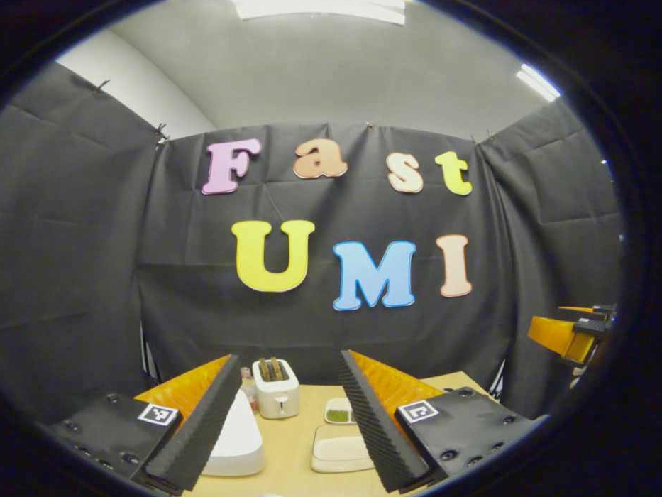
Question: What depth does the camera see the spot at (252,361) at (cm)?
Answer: 86.5

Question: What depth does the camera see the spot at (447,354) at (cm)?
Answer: 92.8

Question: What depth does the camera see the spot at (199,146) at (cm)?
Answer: 97.5

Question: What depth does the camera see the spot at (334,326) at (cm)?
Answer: 92.9

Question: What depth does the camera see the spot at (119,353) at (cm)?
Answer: 56.5

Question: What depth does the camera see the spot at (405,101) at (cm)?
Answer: 179.2

